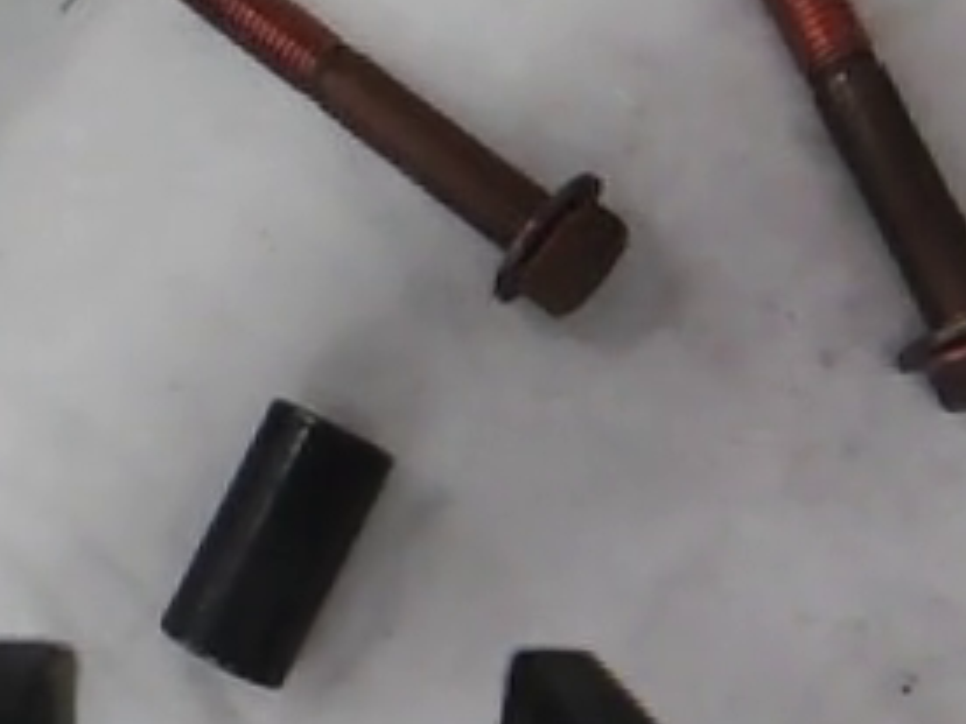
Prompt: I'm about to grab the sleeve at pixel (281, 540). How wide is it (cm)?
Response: I'd say 1.8 centimetres.

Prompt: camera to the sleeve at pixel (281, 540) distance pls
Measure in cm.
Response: Maybe 21.6 centimetres.

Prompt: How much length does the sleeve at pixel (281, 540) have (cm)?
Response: I'd say 3.3 centimetres.

